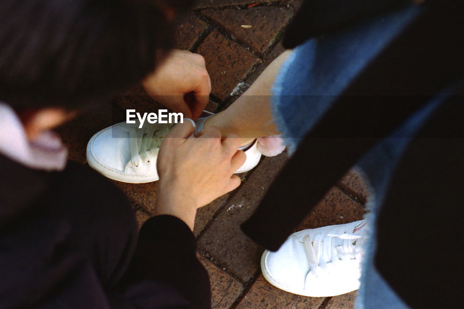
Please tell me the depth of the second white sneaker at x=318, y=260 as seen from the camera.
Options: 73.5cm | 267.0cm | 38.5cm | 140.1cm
73.5cm
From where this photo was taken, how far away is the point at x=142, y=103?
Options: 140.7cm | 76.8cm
76.8cm
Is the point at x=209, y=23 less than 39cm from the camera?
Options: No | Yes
No
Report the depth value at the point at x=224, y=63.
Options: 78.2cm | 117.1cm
78.2cm
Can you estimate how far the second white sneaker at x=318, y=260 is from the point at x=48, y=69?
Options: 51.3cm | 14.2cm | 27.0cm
51.3cm
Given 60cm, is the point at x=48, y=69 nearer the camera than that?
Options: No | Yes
Yes
